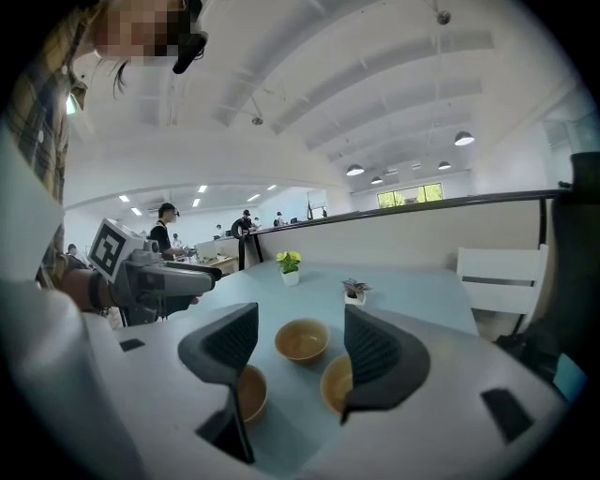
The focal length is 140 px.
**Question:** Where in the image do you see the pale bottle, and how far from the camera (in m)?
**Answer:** Not in this picture

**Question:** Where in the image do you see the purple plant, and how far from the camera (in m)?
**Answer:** (354, 292), 0.4 metres

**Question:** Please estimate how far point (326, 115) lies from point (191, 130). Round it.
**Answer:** 3.2 metres

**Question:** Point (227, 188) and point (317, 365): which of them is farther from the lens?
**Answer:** Point (227, 188)

